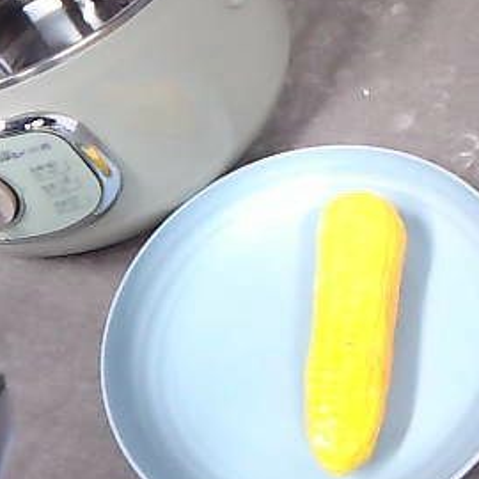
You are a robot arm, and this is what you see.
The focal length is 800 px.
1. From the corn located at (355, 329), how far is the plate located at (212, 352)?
Approximately 0.085m.
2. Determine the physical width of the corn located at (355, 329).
Approximately 0.037m.
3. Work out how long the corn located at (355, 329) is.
Approximately 0.129m.
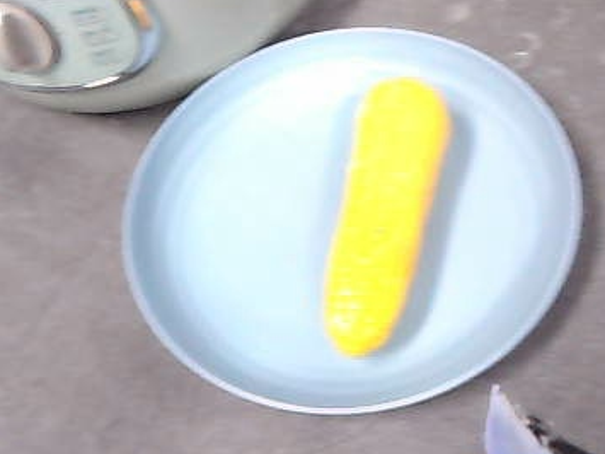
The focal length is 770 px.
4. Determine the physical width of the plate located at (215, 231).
Approximately 0.201m.
